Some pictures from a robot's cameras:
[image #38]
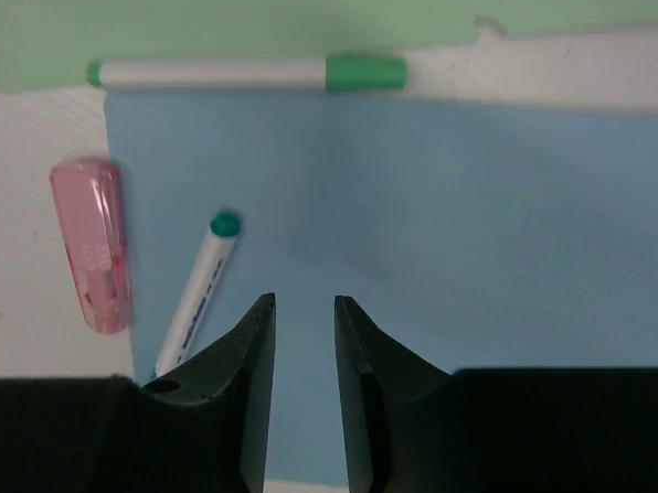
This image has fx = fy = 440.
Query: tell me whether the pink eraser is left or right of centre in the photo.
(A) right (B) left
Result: (B) left
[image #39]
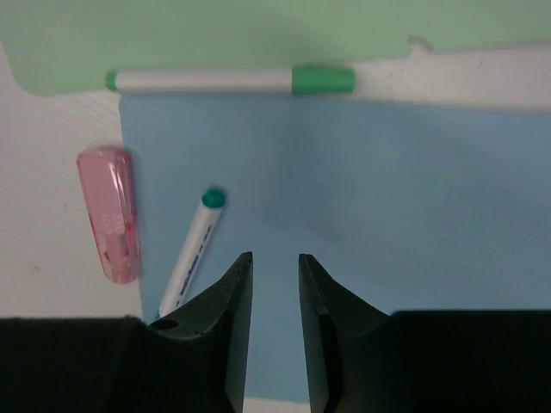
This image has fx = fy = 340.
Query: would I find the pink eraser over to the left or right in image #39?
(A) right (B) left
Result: (B) left
